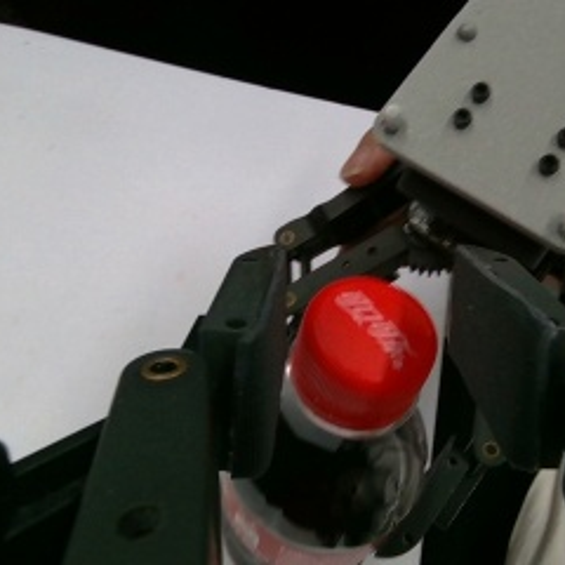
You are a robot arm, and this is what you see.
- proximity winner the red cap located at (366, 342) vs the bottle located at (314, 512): the red cap
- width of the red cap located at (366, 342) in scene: 3 centimetres
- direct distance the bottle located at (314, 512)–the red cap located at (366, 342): 5 centimetres
